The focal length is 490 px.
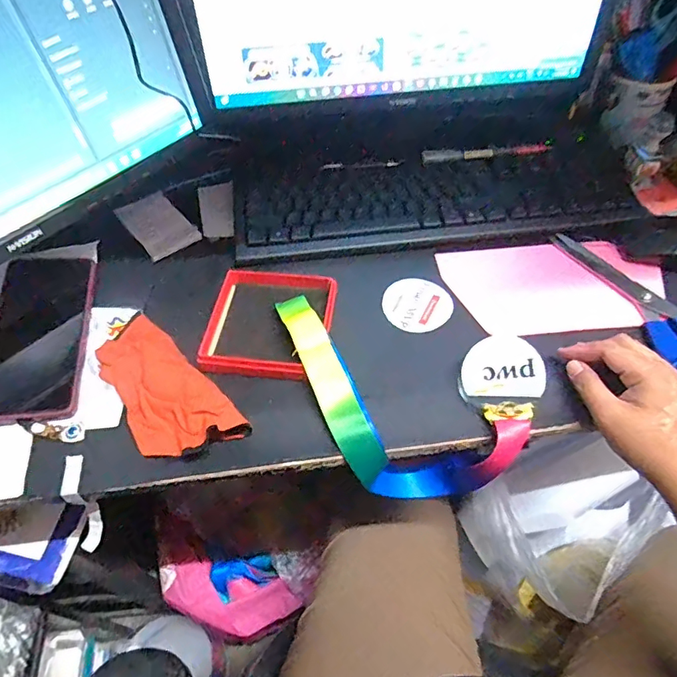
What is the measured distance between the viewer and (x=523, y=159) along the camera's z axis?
0.565 metres

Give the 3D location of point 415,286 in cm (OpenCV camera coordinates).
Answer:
(7.9, -5.3, 50.0)

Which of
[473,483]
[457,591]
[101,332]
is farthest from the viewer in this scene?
[457,591]

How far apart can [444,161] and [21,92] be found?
0.422m

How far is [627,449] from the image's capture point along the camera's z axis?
0.373m

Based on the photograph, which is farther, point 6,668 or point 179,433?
point 6,668

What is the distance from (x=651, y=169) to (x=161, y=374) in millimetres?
588

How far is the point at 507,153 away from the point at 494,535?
0.457 meters

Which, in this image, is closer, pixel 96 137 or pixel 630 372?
pixel 630 372

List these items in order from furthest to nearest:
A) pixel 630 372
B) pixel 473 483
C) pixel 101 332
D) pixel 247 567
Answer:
pixel 247 567, pixel 101 332, pixel 473 483, pixel 630 372

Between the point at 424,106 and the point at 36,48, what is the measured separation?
37.8cm

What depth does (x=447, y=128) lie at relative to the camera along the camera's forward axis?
57.5cm

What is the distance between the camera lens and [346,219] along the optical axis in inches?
21.36

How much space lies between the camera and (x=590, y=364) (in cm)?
40.8

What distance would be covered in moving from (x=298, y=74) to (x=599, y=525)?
0.656 m

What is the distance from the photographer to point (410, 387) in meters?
0.440

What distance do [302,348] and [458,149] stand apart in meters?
0.329

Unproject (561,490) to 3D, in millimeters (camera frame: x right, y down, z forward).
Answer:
(286, 195, 626)

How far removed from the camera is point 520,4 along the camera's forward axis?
505mm

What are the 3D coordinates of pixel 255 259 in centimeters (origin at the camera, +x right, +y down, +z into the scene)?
(-8.8, -8.4, 51.6)

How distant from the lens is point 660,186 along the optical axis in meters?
0.573

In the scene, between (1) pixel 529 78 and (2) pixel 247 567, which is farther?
(2) pixel 247 567

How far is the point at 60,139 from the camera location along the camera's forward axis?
1.377 feet
